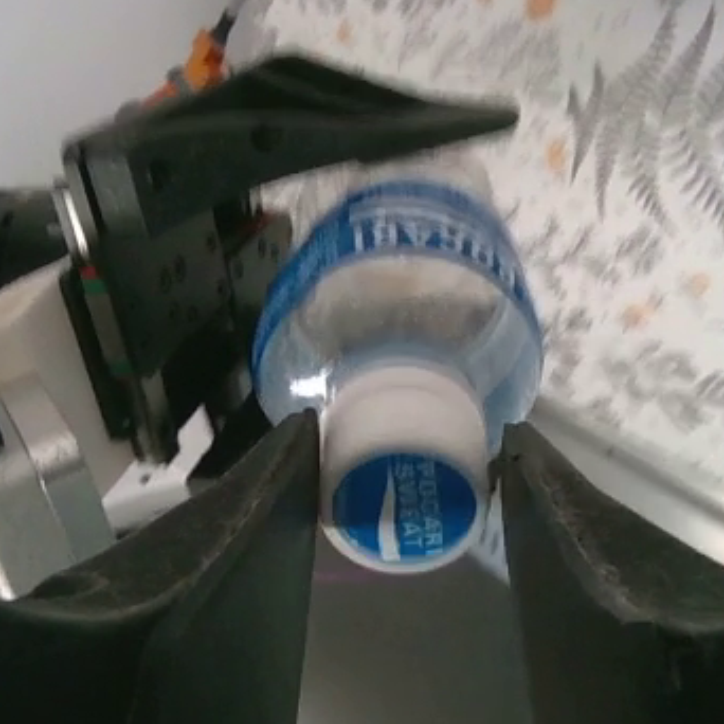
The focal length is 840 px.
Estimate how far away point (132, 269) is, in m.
0.20
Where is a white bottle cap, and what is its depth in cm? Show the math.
Location: (405, 430)
Opposite edges: (405, 365), (405, 572)
Apparent size = 572 - 365 = 207 px
Real size: about 3.6 cm
Depth = focal length * real size / apparent size = 840 * 3.6 / 207 = 14.6 cm
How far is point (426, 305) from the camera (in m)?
0.17
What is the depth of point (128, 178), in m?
0.18
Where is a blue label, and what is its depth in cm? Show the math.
Location: (405, 509)
Opposite edges: (333, 510), (477, 510)
Apparent size = 477 - 333 = 144 px
Real size: about 2.4 cm
Depth = focal length * real size / apparent size = 840 * 2.4 / 144 = 14.0 cm
